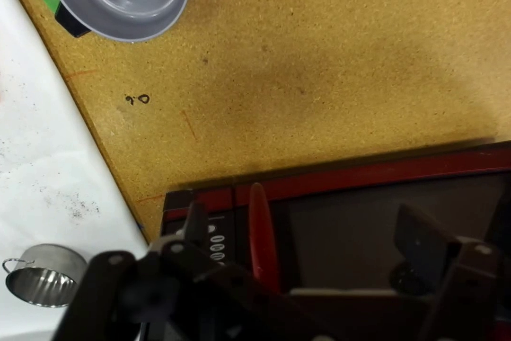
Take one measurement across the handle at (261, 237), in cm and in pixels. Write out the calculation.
Physical size: about 2.7 cm
Opposite edges: (249, 239), (274, 236)
Apparent size = sqrt((274 - 249)^2 + (239 - 236)^2) = 25 px
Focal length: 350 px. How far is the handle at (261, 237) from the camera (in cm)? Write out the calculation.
Depth = focal length * physical size / apparent size = 350 * 2.7 / 25 = 37.8 cm
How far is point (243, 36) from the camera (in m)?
0.397
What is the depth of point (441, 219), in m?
0.393
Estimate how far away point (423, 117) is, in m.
0.467
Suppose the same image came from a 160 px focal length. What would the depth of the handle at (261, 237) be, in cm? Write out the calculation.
Depth = focal length * physical size / apparent size = 160 * 2.7 / 25 = 17.3 cm
